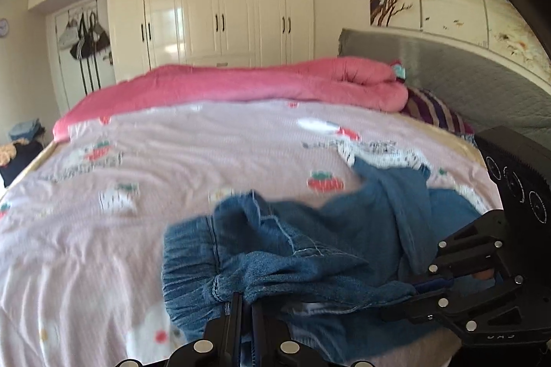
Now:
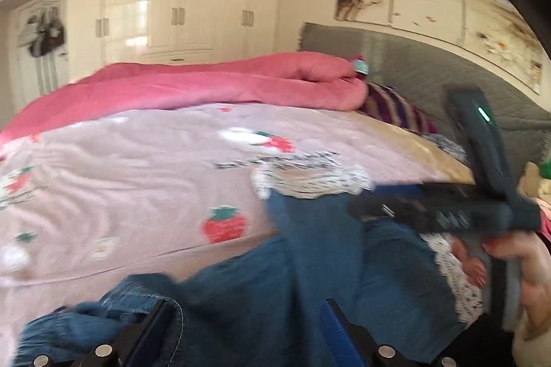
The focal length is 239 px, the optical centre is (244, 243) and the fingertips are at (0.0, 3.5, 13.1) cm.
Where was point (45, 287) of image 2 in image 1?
[160, 223]
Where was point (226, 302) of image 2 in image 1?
[354, 218]
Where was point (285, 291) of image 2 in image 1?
[390, 214]
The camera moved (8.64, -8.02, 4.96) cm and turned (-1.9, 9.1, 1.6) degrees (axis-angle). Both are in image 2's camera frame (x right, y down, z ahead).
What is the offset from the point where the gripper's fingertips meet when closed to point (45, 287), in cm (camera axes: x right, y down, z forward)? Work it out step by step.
In image 1: (160, 223)
Lens distortion: too large to triangulate
Depth by eye ≈ 19.5 cm
Right of the camera ≈ -22.4 cm
Down from the camera ≈ 4.9 cm
From the fingertips = (right, down, depth) - fingertips = (-22.4, 4.9, 19.5) - (0.0, 3.5, 13.1) = (-22.4, 1.4, 6.4) cm
Between the fingers? no
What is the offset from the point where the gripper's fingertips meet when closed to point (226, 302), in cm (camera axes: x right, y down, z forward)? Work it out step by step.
In image 1: (354, 218)
Lens distortion: small
Corrected for the turn = (354, 218) rotated by (1.9, -9.1, -1.6) degrees = (310, 209)
Parallax in y = 209 - 302 = -93 px
Pixels from centre = 209 - 243 = -34 px
Depth = (focal length * move down - pixels from centre * move ahead) / parallax = (239 * (-8.02) - (-34) * 4.96) / (-93) = (-1916.78 - (-168.64)) / (-93) = -1748.14 / (-93) = 18.8 cm
Right of the camera = (x - centre x) * depth / focal length = (226 - 244) * 18.8 / 239 = -1.4 cm
Down from the camera = (y - centre y) * depth / focal length = (302 - 243) * 18.8 / 239 = 4.6 cm
From the fingertips = (right, down, depth) - fingertips = (-1.4, 4.6, 18.8) - (0.0, 3.5, 13.1) = (-1.4, 1.1, 5.7) cm
Between the fingers? no
